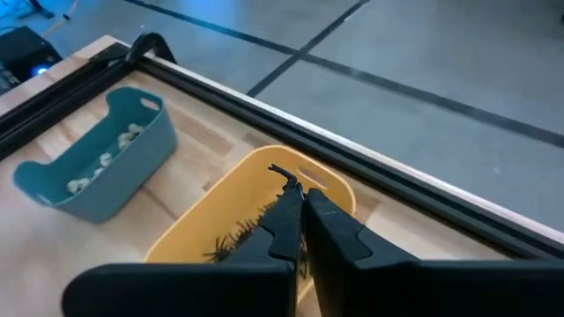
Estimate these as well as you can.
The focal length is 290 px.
Prompt: I want the depth gap: how far behind the spot at <500, 152> is the spot at <334, 76> in millimetres?
Response: 482

Prompt: Estimate the camera's range to the spot at <128, 58>. (in millimetres)
Response: 471

Prompt: Depth of the orange tray at pixel <231, 221> from the viewer in millimetres? Not visible? Then just say "n/a".
Response: 267

